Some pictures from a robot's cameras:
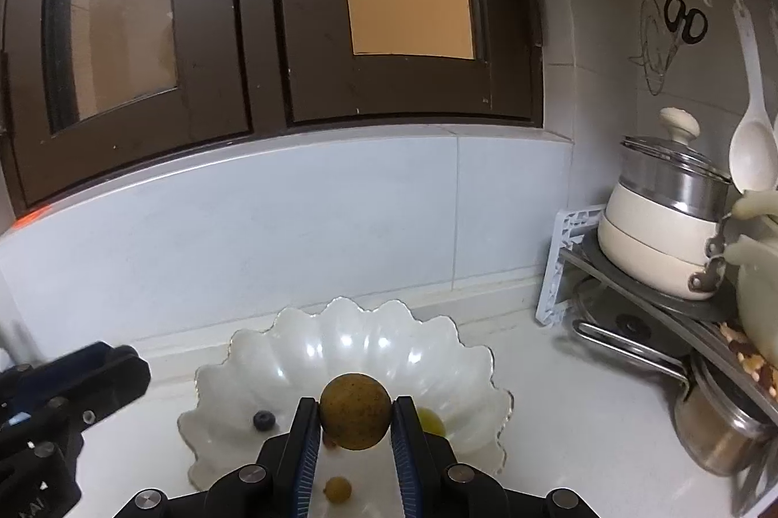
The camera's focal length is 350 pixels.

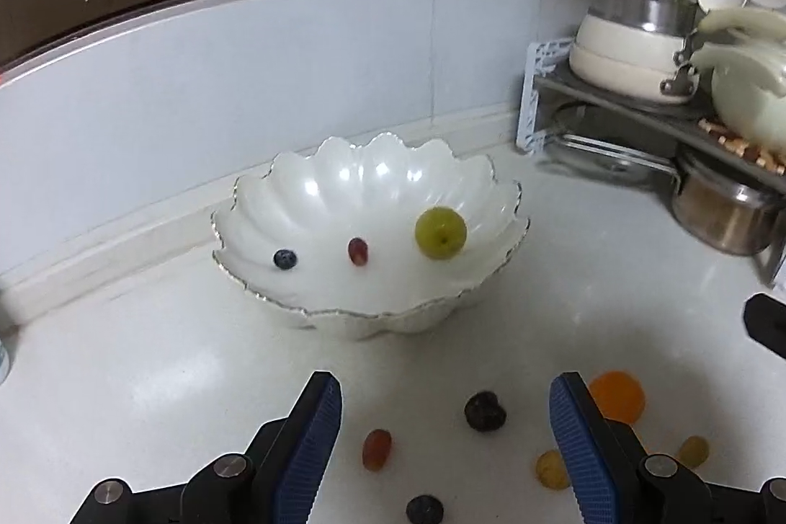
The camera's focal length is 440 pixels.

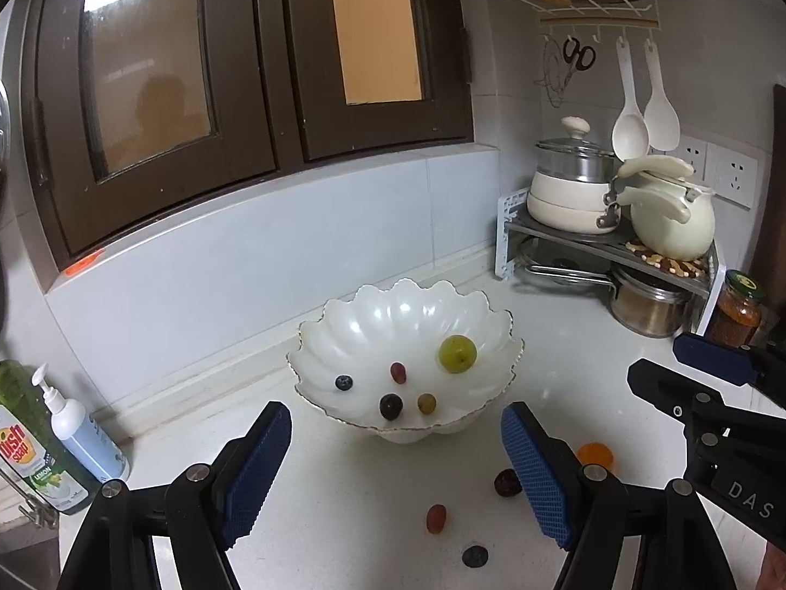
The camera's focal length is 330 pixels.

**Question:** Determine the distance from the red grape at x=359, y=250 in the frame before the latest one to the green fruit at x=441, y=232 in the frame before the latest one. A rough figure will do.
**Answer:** ~79 mm

